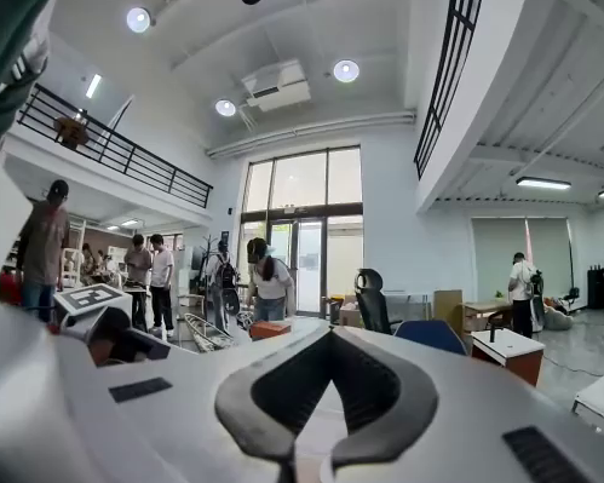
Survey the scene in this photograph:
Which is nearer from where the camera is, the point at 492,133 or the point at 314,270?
the point at 492,133

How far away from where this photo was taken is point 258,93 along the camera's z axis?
312.4 centimetres

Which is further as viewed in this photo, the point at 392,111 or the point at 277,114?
the point at 277,114

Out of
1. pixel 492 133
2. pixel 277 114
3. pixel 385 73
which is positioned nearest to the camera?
pixel 492 133

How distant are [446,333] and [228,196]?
5.424 metres

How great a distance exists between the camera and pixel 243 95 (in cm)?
408.7

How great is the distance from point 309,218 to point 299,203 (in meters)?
0.489

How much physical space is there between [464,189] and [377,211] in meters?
1.745

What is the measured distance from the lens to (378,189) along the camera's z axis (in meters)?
3.575

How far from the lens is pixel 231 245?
469.5 cm

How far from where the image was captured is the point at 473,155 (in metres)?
1.366

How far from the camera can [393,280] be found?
10.449ft

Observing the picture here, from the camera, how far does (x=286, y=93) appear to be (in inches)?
137.39

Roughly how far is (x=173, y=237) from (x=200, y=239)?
5.772ft

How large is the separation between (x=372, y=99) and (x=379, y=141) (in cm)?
117.5

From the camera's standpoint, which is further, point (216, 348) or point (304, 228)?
point (304, 228)

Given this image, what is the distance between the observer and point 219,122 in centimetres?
508.9

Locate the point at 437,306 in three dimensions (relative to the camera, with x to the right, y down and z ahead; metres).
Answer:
(2.425, 1.237, 2.674)

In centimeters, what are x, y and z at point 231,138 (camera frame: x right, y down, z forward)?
(-224.9, -311.5, 515.2)

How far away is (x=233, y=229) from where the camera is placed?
475.1cm

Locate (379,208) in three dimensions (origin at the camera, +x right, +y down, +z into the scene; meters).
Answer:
(1.589, -0.680, 3.509)

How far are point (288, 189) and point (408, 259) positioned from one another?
131.51 inches

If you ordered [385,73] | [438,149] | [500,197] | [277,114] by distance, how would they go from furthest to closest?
1. [277,114]
2. [385,73]
3. [500,197]
4. [438,149]
